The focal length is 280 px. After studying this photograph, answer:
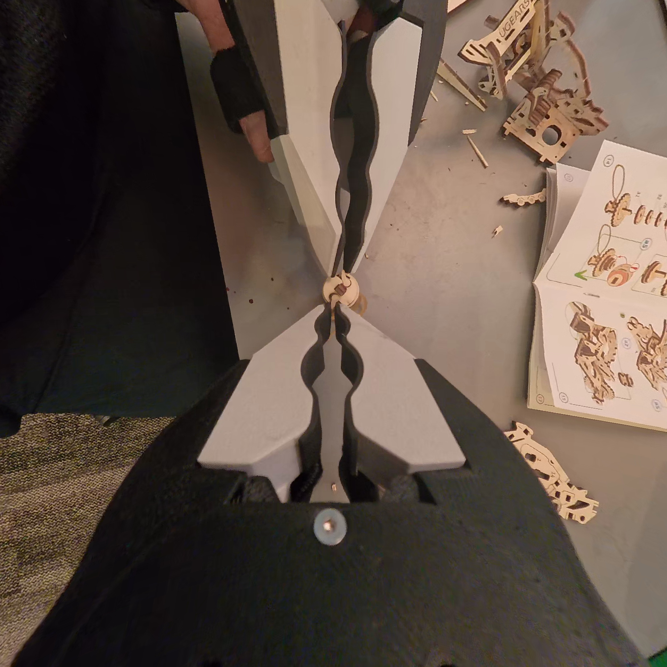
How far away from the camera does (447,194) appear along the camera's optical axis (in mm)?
199

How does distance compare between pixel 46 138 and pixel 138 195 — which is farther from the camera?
pixel 138 195

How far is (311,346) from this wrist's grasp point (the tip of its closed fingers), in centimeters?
5.6

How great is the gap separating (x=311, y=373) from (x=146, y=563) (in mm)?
64

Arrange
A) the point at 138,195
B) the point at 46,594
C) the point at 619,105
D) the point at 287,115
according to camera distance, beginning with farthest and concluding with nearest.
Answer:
the point at 46,594 > the point at 619,105 > the point at 138,195 > the point at 287,115

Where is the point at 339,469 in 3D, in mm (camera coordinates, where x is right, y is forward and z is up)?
(4, 174, -84)

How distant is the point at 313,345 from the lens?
0.331 ft

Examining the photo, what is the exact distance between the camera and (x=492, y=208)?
20.2 cm

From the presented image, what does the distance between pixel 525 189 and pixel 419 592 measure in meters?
0.253

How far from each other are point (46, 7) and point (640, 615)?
1.531 ft

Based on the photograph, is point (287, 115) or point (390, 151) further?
point (390, 151)

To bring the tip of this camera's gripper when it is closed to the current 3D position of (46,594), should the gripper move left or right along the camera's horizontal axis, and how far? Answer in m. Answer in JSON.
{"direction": "left", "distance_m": 0.744}

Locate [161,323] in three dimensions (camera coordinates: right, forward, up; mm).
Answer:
(-127, 207, 7)

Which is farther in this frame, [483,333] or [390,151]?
[483,333]

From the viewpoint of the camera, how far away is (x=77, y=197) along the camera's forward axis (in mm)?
176

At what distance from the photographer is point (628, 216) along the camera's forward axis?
18.1cm

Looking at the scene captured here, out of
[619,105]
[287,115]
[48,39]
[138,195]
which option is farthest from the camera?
[619,105]

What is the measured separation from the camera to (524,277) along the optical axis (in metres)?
0.200

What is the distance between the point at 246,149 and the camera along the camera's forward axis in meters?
0.185

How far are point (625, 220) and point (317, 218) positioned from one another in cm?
20.5

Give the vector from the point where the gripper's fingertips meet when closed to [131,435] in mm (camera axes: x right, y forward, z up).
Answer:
(-564, 627, -299)

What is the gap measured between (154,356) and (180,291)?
0.186 feet

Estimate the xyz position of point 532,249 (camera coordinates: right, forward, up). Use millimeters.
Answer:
(144, 202, 61)

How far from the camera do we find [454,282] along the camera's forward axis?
0.194 metres

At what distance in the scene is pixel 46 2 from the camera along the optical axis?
4.68 inches

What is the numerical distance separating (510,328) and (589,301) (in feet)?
0.196

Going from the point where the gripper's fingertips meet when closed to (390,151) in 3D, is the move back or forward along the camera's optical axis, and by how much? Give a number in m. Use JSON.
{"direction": "back", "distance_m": 0.024}
